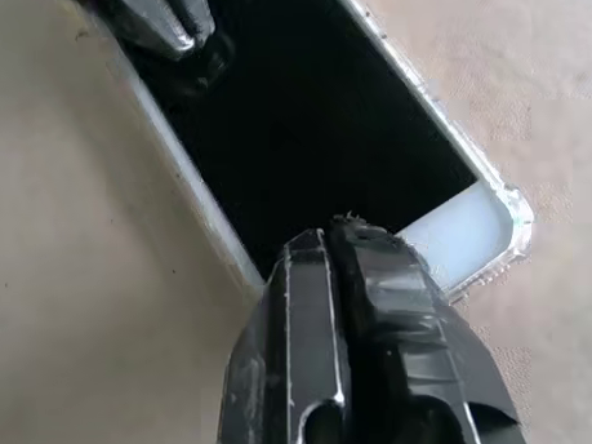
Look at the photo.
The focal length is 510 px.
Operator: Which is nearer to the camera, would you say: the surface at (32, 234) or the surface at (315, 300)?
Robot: the surface at (315, 300)
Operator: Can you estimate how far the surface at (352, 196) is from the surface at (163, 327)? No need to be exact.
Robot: roughly 5cm
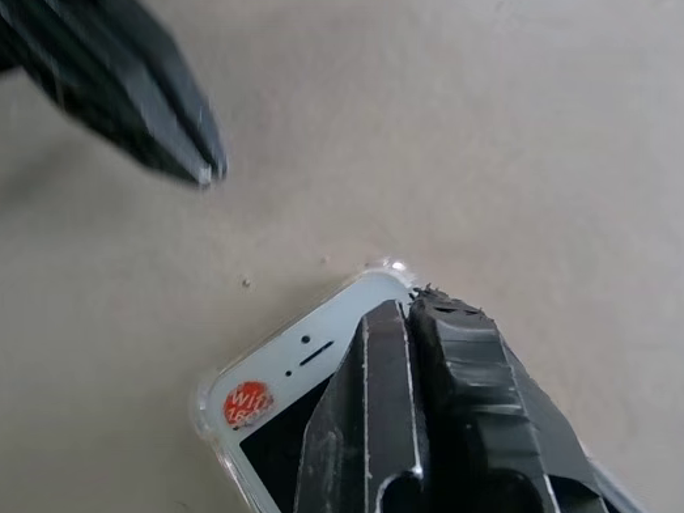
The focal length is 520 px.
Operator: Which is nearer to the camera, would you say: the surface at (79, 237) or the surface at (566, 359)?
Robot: the surface at (566, 359)
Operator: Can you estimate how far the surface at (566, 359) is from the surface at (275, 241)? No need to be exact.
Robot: roughly 8cm
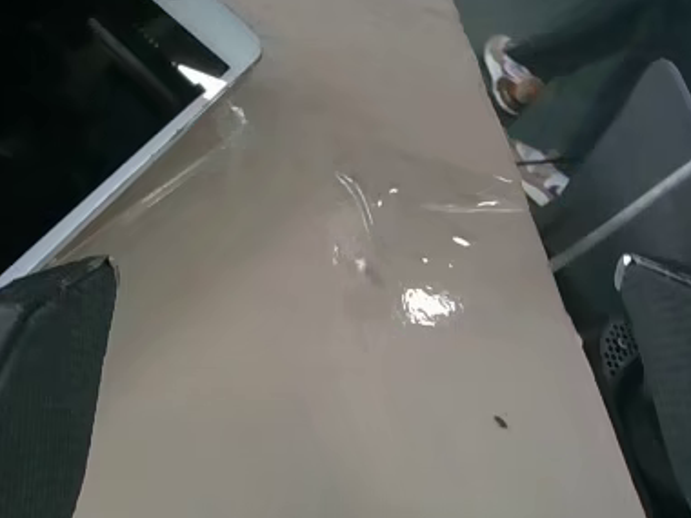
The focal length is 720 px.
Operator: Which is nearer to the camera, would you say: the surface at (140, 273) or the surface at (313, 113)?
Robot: the surface at (140, 273)
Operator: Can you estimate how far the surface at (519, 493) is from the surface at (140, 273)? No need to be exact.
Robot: roughly 9cm
